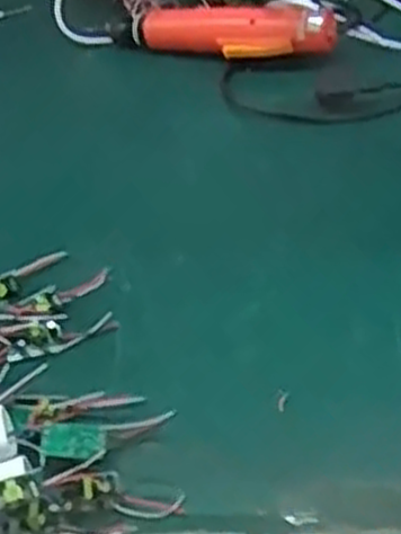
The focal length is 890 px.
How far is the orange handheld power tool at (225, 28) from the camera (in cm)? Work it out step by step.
Edge pixels: (136, 33), (337, 28)
Real size across the view ≈ 19.1 cm
Apparent size = √((337 − 136)² + (33 − 28)²) = 201 px
Distance = focal length × real size / apparent size = 890 × 19.1 / 201 = 84.6 cm
